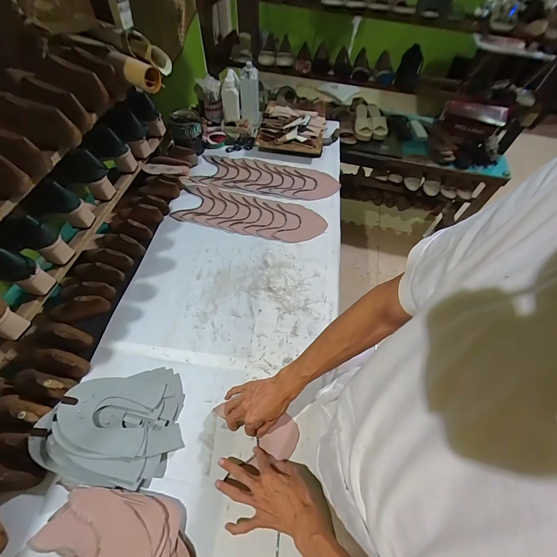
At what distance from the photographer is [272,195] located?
0.978 m

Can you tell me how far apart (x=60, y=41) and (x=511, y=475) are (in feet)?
3.469

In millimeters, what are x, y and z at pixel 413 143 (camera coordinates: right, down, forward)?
(731, -731, 1501)

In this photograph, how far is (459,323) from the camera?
236 mm

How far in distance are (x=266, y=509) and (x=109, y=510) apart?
0.274 m

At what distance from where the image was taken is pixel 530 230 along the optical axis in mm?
211

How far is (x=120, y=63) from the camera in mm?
673

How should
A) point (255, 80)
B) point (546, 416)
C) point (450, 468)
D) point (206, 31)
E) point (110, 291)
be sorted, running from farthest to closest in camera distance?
1. point (206, 31)
2. point (255, 80)
3. point (110, 291)
4. point (450, 468)
5. point (546, 416)

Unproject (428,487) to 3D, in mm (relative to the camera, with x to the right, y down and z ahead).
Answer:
(129, 179, 239)

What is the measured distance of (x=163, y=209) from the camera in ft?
2.923

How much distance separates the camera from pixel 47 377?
23.05 inches

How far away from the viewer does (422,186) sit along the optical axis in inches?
62.15

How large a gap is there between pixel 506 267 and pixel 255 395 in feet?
1.466

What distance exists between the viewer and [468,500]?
0.645 feet

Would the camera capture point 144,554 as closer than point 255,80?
Yes

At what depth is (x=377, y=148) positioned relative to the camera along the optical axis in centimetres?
142.1

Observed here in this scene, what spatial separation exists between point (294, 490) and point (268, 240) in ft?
2.056

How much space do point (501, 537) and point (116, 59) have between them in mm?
994

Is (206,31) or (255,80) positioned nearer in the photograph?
(255,80)

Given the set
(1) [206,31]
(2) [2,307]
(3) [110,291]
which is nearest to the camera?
(2) [2,307]

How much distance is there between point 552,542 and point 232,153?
1.191 metres

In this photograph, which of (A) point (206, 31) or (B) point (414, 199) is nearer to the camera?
(A) point (206, 31)

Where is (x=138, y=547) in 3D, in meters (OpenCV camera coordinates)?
(-0.234, 0.448, 0.463)
